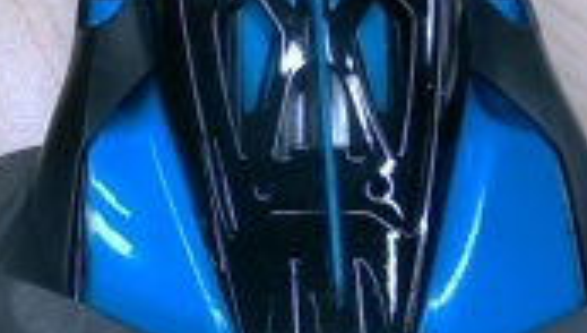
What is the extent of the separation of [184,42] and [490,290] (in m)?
0.039

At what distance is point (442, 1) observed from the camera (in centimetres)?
8.0

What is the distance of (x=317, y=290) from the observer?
0.066m

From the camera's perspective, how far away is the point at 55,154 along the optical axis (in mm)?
73

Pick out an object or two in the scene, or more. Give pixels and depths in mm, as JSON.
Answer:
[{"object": "blue toy car", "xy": [313, 66], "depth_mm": 74}]

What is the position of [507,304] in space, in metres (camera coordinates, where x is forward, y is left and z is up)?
(0.067, -0.019, -0.012)

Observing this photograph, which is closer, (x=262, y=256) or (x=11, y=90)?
(x=262, y=256)

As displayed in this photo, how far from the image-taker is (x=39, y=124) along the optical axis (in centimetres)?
11.5

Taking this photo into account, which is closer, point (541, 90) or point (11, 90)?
point (541, 90)

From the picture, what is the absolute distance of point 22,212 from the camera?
0.075 m

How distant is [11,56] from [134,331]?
77 millimetres

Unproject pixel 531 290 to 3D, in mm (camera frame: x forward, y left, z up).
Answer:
(68, -21, -11)

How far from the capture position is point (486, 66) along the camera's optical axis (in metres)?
0.078

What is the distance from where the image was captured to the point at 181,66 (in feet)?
0.248

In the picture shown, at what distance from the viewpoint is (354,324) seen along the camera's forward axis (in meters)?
0.065

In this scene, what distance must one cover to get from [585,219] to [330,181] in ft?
0.081

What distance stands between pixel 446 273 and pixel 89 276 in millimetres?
32
